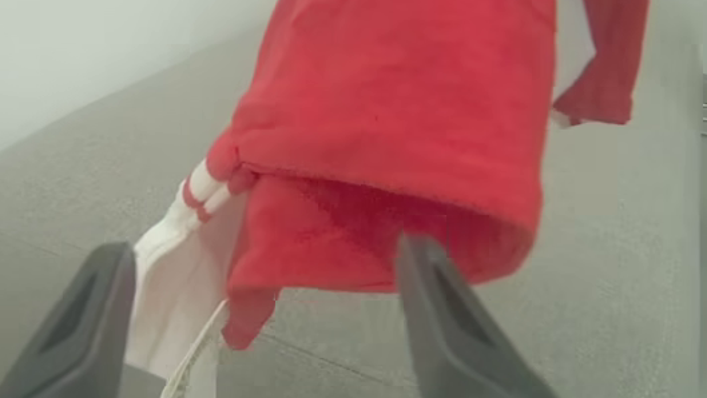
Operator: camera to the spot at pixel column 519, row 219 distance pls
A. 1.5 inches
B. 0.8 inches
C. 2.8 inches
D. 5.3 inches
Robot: D
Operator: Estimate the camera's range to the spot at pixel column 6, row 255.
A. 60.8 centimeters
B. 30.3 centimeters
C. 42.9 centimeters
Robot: C
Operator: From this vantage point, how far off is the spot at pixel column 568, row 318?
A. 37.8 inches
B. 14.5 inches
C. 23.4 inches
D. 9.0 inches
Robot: B
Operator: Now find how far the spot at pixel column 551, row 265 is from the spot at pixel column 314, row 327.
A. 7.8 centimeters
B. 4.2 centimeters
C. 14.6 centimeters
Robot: C
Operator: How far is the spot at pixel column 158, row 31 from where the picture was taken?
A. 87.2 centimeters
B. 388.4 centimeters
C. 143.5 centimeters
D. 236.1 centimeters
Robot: A
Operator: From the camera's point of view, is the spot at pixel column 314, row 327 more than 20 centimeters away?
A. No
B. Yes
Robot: B
